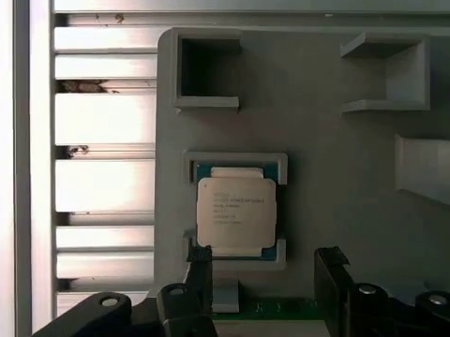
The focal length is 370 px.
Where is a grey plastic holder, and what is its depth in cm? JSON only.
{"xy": [404, 55], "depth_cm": 19.5}
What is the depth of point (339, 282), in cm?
11.8
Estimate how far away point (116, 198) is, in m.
0.221
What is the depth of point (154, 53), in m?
0.224
